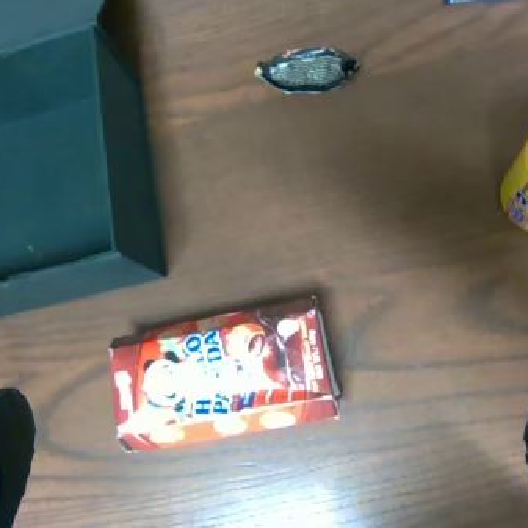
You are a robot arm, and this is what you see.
- Can you tell how far the red snack bag at pixel [221, 376] is from the camera in cm?
- About 31.9cm.
- From the image, estimate how long the red snack bag at pixel [221, 376] really is. (in cm)
- About 14.0cm.
- Do you know how wide the red snack bag at pixel [221, 376] is in cm?
- About 7.5cm.
